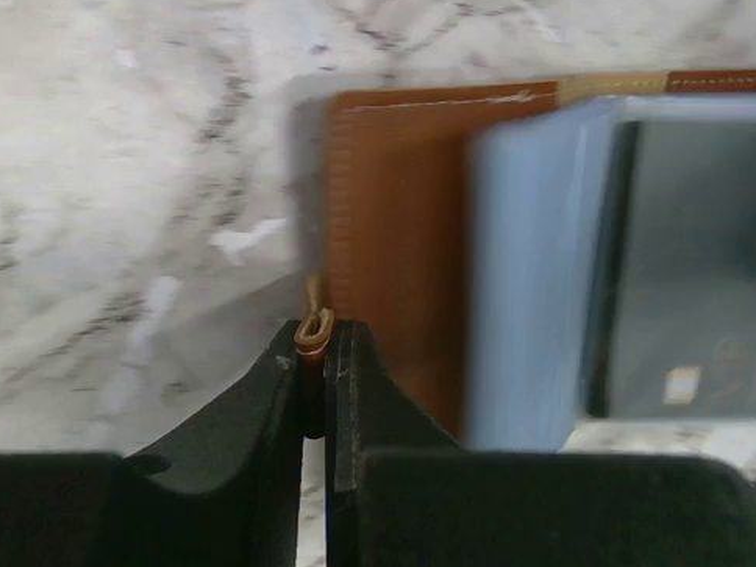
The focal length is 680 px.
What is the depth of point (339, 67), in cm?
14.8
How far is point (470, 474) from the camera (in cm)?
3.3
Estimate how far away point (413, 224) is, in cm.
15.7
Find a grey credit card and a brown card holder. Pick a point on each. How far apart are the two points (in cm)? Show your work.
Grey credit card: pixel (719, 183), depth: about 17.2 cm
Brown card holder: pixel (400, 131), depth: about 15.1 cm
Gap across the image: about 8.3 cm
Depth gap = 17.2 - 15.1 = 2.1 cm
Straight-line distance = sqrt(gap across the image^2 + depth gap^2) = sqrt(8.3^2 + 2.1^2) = 8.6 cm
